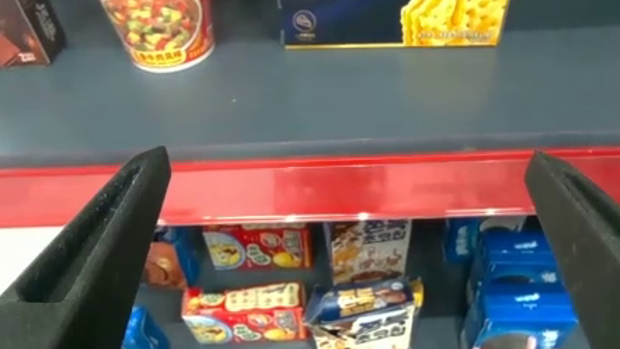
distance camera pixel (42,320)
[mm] 74 millimetres
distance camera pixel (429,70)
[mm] 323 millimetres
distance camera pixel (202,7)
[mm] 321 millimetres
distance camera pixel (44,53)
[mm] 346 millimetres
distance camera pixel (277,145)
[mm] 273 millimetres
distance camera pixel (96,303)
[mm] 83 millimetres
